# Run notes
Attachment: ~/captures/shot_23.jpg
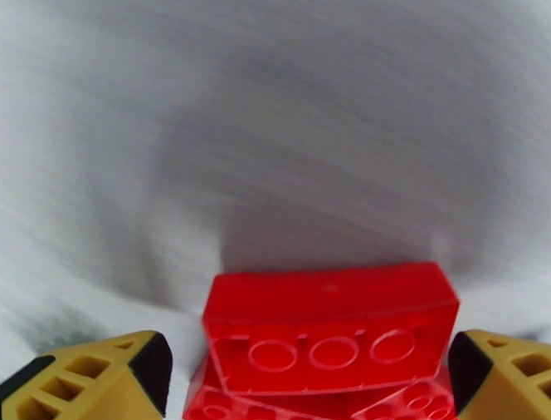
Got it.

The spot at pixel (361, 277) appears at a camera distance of 3.6 inches.
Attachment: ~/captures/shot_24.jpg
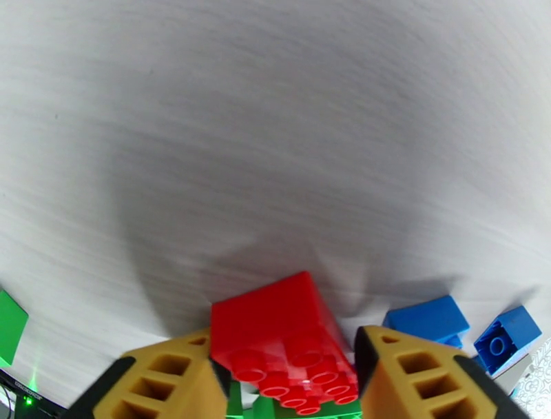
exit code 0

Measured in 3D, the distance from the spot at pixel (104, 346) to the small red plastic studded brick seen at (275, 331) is 3.2 inches.
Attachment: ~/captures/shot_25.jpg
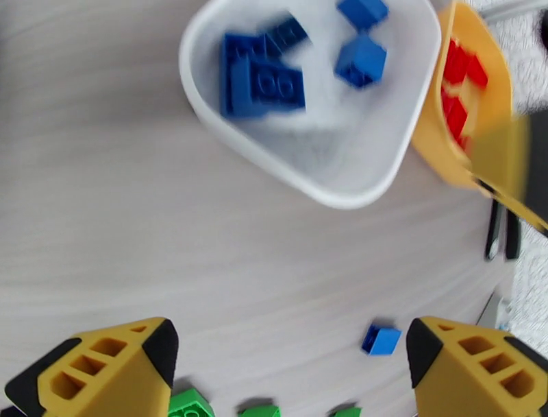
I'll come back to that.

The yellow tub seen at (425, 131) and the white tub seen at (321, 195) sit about 5.8 inches from each other.
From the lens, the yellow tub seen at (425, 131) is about 9.4 inches away.
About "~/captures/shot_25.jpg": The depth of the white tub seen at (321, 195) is 6.4 inches.
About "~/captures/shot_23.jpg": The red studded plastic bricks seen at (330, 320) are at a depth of 3.1 inches.
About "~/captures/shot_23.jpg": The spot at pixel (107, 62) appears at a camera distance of 2.9 inches.
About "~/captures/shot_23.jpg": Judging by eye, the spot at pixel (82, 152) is 3.3 inches from the camera.
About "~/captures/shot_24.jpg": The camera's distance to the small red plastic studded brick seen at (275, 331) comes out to 2.6 inches.
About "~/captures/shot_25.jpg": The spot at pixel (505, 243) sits 14.6 inches from the camera.
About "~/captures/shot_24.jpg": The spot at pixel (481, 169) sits 2.7 inches from the camera.
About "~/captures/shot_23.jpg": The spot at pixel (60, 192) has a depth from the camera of 3.6 inches.
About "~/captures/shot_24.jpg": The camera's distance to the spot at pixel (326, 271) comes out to 3.1 inches.
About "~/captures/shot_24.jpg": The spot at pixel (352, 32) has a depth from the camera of 1.9 inches.
